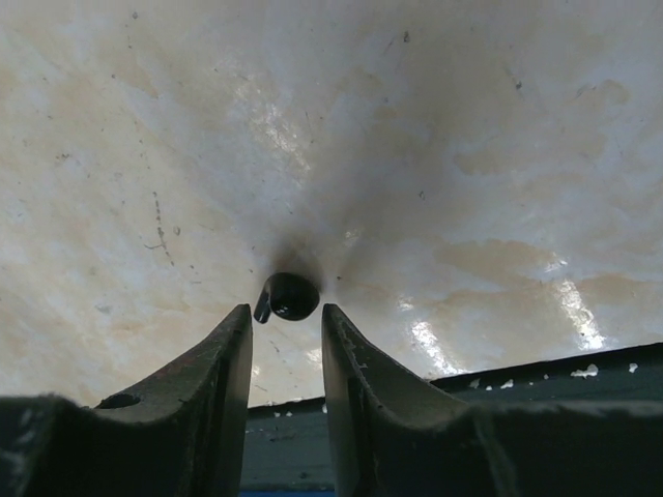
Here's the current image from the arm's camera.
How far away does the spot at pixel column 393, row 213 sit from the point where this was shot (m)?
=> 0.128 m
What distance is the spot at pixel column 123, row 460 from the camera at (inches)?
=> 1.7 in
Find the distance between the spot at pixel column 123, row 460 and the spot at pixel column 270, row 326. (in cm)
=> 12.9 cm
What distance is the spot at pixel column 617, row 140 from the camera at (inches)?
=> 4.0 in
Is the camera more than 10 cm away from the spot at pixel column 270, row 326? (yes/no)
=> yes
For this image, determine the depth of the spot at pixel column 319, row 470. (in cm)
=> 22.6 cm
